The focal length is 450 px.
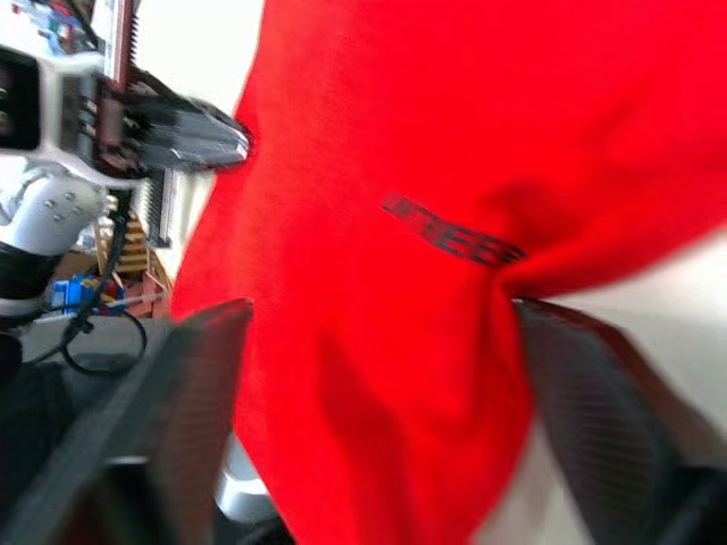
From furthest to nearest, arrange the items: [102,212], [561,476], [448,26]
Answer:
[102,212] > [448,26] > [561,476]

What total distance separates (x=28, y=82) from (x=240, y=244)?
0.105m

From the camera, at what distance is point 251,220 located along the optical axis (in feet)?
0.632

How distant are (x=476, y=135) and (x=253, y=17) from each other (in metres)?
0.162

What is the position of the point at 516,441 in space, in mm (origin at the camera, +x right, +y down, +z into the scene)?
(33, 37, 96)

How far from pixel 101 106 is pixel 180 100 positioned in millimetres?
33

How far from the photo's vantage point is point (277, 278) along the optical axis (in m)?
0.174

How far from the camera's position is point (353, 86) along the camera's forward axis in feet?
0.462

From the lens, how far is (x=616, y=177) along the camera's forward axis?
0.278 feet

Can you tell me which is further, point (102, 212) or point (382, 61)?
point (102, 212)

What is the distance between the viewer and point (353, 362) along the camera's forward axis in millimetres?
133

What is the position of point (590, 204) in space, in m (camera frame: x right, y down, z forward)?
(0.044, -0.012, 0.086)

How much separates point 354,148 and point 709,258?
9.6 cm

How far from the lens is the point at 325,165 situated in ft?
0.503

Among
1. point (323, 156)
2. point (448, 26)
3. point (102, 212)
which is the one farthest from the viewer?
point (102, 212)

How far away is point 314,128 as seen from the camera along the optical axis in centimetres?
16.1

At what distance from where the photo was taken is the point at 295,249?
0.167 metres

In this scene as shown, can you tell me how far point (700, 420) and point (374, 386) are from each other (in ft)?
0.258

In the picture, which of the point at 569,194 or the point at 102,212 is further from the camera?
the point at 102,212

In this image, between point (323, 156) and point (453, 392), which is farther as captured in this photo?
point (323, 156)

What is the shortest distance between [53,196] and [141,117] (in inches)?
4.65

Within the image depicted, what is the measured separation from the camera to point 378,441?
12.4 cm

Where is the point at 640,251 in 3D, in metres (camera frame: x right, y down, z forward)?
(0.050, -0.003, 0.080)
